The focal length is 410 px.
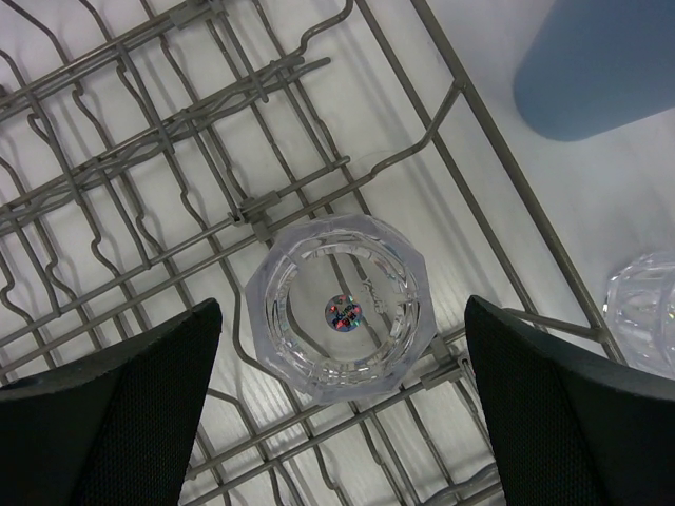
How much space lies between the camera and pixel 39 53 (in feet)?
0.80

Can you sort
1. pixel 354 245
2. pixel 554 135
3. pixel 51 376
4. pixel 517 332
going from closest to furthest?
pixel 51 376
pixel 517 332
pixel 354 245
pixel 554 135

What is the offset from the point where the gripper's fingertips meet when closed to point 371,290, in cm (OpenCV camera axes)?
(1.7, 0.2, 8.2)

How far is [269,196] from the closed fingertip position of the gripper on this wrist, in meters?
0.10

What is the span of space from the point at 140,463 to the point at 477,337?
0.10 m

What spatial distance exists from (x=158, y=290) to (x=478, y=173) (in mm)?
194

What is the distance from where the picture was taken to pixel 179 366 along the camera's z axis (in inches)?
4.50

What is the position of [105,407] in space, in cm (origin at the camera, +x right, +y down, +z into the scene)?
(-4.7, 3.0, 8.0)

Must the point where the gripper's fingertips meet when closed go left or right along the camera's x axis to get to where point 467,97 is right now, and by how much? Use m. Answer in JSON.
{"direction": "right", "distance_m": 0.045}

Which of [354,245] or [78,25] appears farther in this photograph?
[78,25]

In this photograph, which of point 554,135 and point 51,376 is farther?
point 554,135

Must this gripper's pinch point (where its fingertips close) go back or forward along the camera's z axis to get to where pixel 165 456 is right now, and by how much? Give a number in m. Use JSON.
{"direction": "back", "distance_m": 0.044}

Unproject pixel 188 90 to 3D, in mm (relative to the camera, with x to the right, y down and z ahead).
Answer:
(-90, -95, 238)

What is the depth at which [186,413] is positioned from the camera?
0.12m

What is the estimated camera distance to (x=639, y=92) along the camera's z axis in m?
0.15

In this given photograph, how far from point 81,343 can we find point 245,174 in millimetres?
137

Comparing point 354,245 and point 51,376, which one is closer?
point 51,376

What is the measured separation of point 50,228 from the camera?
241 mm

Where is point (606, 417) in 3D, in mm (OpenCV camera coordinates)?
(42, 26, 66)

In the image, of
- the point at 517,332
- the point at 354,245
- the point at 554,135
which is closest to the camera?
the point at 517,332

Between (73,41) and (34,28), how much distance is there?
2.4cm

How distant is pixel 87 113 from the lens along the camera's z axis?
0.24m

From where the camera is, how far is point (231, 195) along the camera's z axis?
0.777 ft

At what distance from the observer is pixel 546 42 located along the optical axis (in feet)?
0.60

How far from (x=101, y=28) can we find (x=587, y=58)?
0.26 metres

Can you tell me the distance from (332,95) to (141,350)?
186 millimetres

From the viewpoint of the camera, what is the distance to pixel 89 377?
0.262 ft
